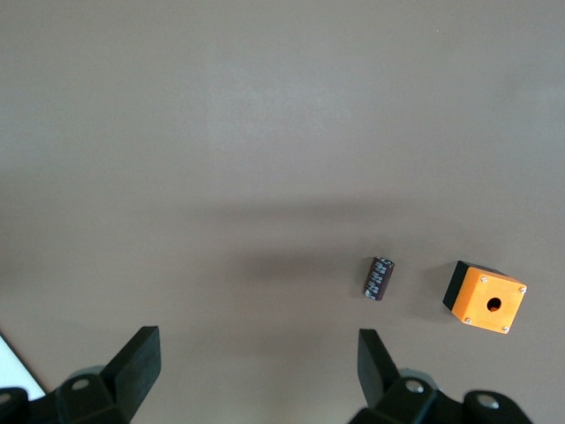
camera range to the surface at <463, 339>: 557 millimeters
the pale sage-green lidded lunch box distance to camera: no pale sage-green lidded lunch box in view
the surface at <546, 248> depth (from camera): 529 millimeters
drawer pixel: not found
